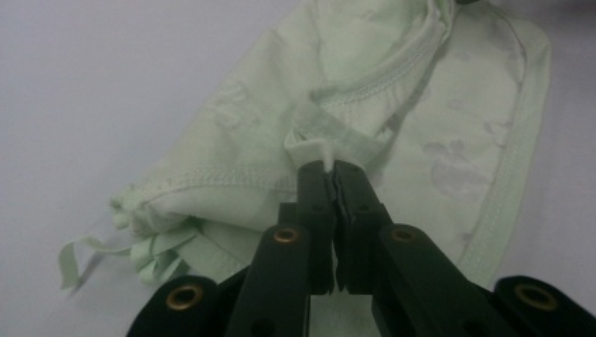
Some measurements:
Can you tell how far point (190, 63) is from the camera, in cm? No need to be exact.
Depth: 17 cm.
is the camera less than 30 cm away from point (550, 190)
yes
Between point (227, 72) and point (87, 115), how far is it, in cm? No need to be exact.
Estimated: 7 cm.
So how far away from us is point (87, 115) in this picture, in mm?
It's 152 mm away.
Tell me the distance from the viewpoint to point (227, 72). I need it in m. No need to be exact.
I'd estimate 0.17 m.
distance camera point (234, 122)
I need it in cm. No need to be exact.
Somewhere near 10 cm.
